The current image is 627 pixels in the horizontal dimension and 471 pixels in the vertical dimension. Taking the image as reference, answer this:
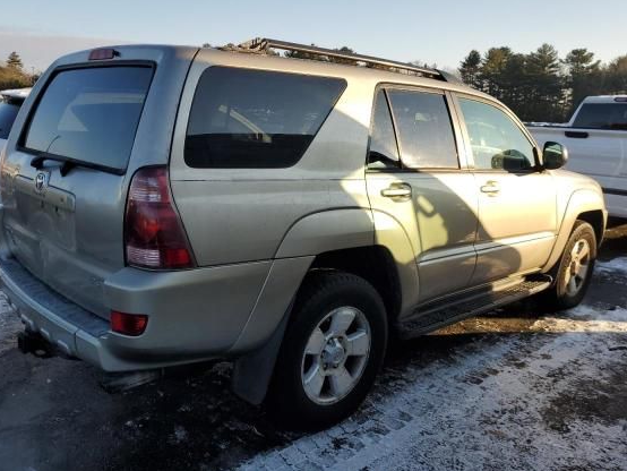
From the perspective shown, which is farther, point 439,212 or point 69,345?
point 439,212

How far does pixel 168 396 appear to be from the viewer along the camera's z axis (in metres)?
3.26

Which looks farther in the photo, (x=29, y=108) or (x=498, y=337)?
(x=498, y=337)

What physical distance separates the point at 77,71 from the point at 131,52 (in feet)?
2.17

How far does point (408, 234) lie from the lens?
3.12 metres

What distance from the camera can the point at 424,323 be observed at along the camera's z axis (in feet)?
11.1

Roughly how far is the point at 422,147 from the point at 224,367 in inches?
73.7

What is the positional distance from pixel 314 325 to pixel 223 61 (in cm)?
130

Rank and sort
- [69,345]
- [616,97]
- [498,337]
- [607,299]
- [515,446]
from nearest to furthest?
[69,345] → [515,446] → [498,337] → [607,299] → [616,97]

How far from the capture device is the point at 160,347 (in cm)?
230

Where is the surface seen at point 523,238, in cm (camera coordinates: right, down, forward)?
(156, 2, 413)

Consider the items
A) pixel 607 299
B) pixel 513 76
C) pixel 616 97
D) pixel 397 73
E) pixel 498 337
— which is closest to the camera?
pixel 397 73

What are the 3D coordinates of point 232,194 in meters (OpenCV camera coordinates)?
(-0.34, -0.18, 2.38)

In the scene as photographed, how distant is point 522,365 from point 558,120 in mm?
38328

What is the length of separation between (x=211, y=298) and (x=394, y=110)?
157 cm

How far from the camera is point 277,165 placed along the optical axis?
2568 millimetres

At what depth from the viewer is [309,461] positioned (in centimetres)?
270

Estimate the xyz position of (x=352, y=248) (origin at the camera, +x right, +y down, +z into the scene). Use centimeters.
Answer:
(20, 7, 290)

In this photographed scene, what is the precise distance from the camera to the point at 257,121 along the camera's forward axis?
254cm

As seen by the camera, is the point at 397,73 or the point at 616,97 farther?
the point at 616,97

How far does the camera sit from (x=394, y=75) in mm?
3268

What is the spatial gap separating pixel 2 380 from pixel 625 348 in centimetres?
427

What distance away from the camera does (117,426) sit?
2.93 m
